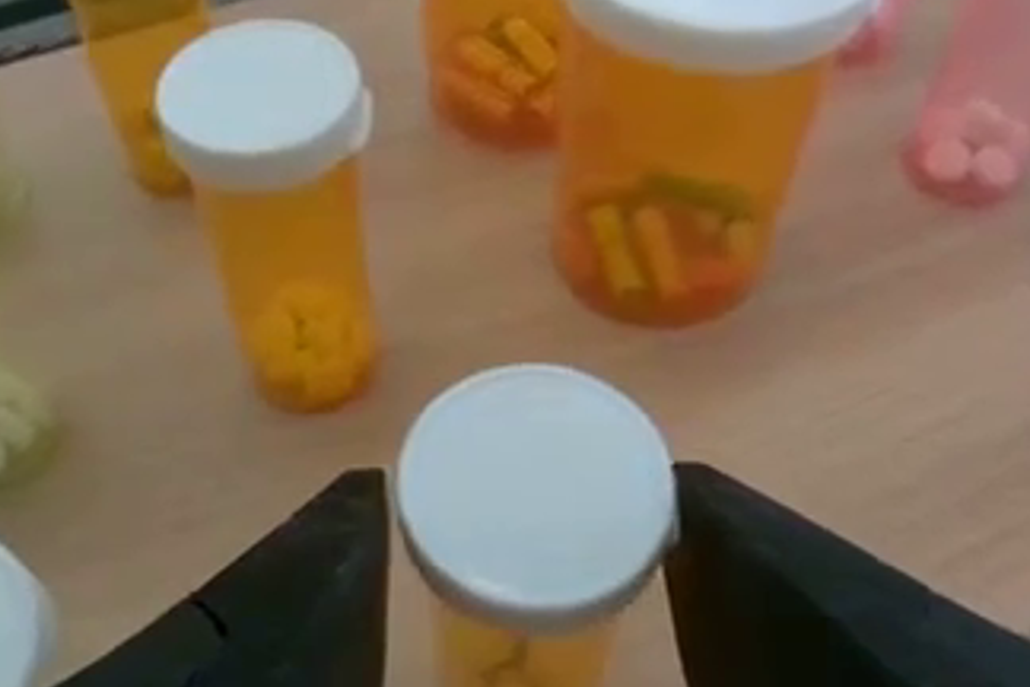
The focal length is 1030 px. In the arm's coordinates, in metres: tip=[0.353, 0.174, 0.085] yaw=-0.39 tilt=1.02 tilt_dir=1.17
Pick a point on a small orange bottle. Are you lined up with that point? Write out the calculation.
Small orange bottle: at (535, 545)
Spot straight below the gripper: (525, 514)
Offset right in the image ≈ -0.001 m
Offset up in the image ≈ -0.009 m
Image right, in the arm's axes = (cos(yaw), sin(yaw)) = (cos(-0.39), sin(-0.39)) = (0.925, -0.380)
Image up, in the arm's axes = (-sin(yaw), cos(yaw)) = (0.380, 0.925)
Move = offset right · image right + offset up · image up = -0.001 · (0.925, -0.380) + (-0.009) · (0.380, 0.925) = (-0.004, -0.008) m
New position = tip + move = (0.353, 0.174) + (-0.004, -0.008) = (0.349, 0.166) m
Length of the move = √((-0.004)² + (-0.008)²) = 0.009 m
Lined up (within 0.02 m)? 0.009 < 0.02, so yes
